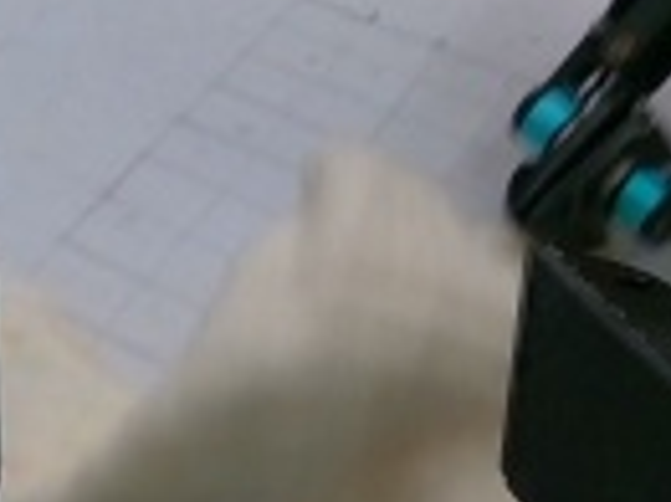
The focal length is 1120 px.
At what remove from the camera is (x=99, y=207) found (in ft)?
0.906

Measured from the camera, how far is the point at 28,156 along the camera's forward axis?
0.933 ft

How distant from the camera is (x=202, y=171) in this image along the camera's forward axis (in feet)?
0.963

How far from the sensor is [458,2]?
1.244ft

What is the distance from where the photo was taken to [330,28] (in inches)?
13.95

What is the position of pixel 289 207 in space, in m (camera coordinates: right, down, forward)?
(-0.013, -0.011, 0.290)

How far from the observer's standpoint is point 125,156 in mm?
292

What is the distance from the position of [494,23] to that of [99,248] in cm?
16.8

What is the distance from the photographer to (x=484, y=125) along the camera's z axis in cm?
33.2

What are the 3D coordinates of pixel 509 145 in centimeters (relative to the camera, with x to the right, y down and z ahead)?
(4.7, -2.9, 32.7)

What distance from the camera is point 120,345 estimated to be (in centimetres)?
24.6

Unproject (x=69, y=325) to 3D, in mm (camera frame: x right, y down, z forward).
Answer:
(-60, 17, 245)

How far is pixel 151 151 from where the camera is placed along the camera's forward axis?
0.296 m
